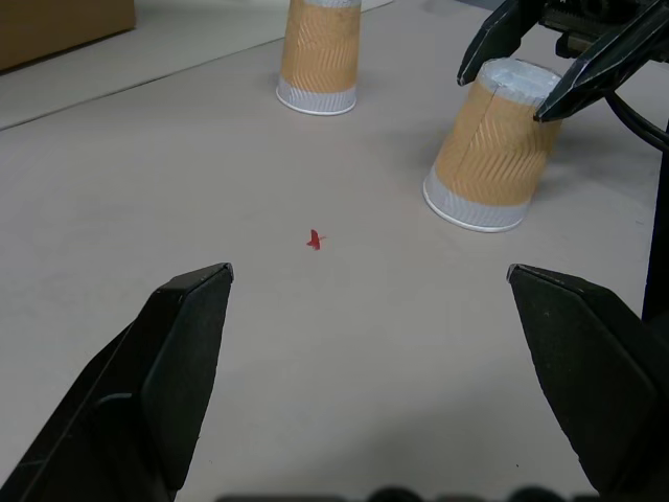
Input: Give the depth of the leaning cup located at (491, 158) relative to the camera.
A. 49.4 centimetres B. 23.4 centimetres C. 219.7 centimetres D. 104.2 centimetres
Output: B. 23.4 centimetres
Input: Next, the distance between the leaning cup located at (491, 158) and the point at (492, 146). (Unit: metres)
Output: 0.007 metres
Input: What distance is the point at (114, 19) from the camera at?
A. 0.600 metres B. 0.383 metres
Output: B. 0.383 metres
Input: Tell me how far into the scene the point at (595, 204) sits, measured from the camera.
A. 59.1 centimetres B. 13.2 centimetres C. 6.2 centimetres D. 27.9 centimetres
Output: D. 27.9 centimetres
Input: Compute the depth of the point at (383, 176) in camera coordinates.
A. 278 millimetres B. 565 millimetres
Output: A. 278 millimetres
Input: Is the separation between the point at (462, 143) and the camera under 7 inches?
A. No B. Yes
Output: A. No
